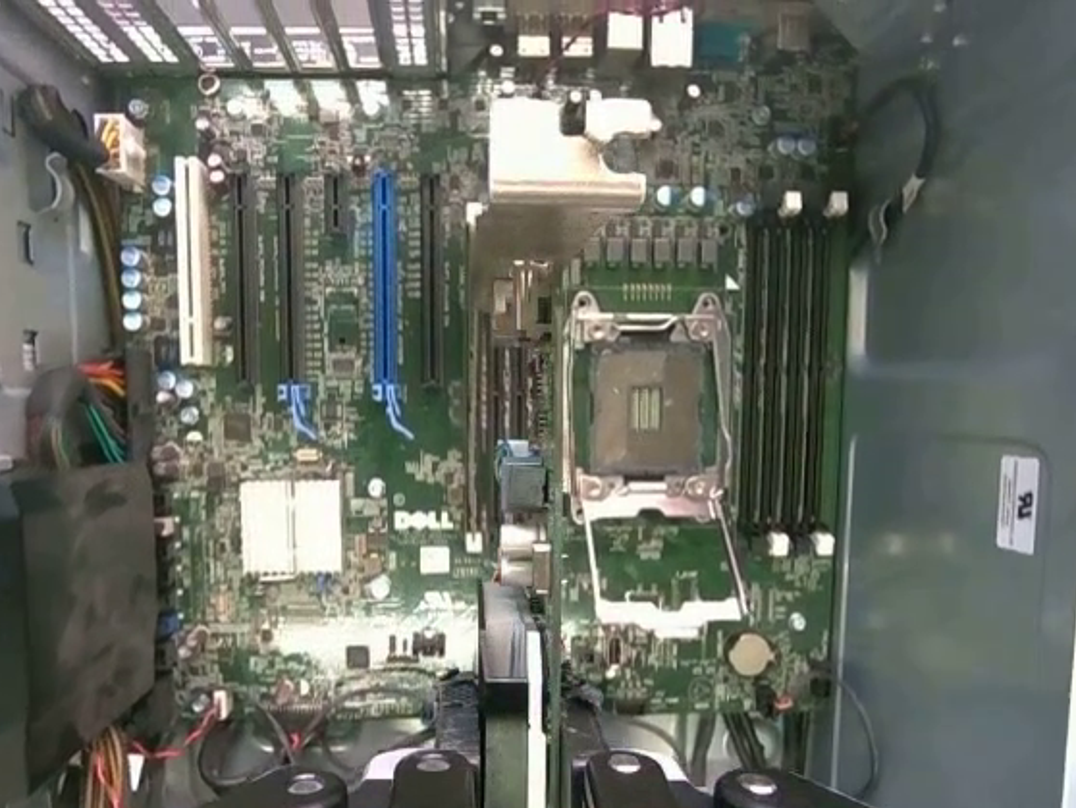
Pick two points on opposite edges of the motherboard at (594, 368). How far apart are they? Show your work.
Physical size ≈ 30.1 cm
Endpoints: (158, 376), (838, 365)
Apparent size = √((838 − 158)² + (376 − 365)²) = 680 px
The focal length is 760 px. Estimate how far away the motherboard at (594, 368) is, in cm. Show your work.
Distance = focal length × physical size ÷ apparent size = 760 × 30.1 ÷ 680 = 33.6 cm
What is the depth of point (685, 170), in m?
0.33
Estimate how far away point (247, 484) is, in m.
0.33
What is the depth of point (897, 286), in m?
0.31
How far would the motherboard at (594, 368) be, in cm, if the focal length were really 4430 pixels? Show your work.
Distance = focal length × physical size ÷ apparent size = 4430 × 30.1 ÷ 680 = 196.1 cm
